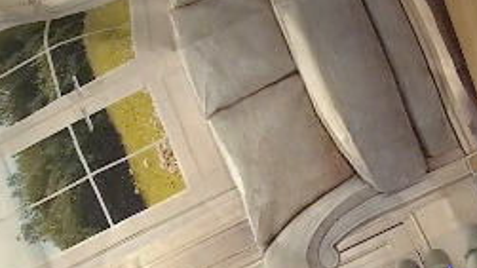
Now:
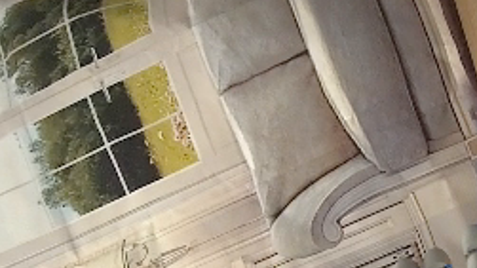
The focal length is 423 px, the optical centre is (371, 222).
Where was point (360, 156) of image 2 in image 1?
[355, 177]
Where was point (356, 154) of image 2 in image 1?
[351, 176]
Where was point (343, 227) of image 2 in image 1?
[340, 252]
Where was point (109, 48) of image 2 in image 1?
[91, 75]
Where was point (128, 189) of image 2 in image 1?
[112, 220]
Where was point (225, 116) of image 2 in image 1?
[213, 141]
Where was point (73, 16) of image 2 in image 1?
[53, 44]
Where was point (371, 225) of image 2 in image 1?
[369, 249]
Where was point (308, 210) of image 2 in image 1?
[303, 235]
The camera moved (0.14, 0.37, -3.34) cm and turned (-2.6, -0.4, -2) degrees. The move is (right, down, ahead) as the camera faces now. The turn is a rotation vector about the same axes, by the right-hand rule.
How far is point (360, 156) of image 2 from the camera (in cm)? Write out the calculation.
In image 1: (355, 177)
Lens distortion: small, but non-square pixels can throw off triangulation
Depth ≈ 61.7 cm
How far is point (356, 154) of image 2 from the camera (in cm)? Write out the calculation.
In image 1: (351, 176)
Lens distortion: small, but non-square pixels can throw off triangulation
Depth ≈ 61.9 cm
